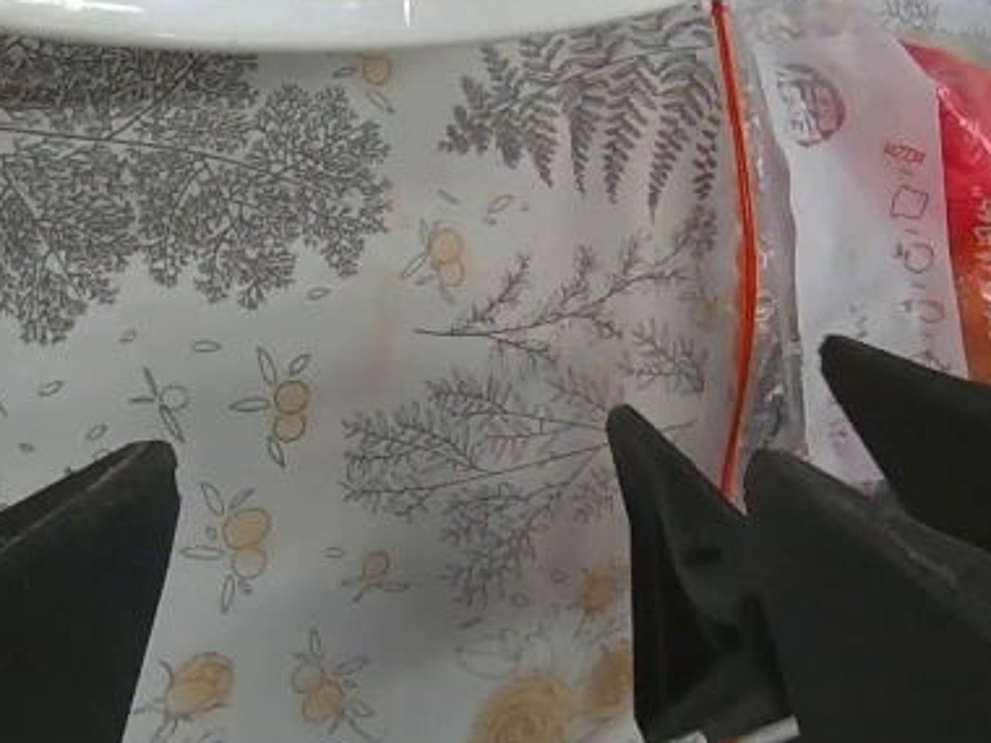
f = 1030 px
To get my fingers lined up with the red fruit at (984,110), which way and how far do I move sideways? A rough figure will do.
Answer:
right 6 inches
What's the remaining forward stroke to the red fruit at (984,110)? A rough figure will do.
Answer:
7 inches
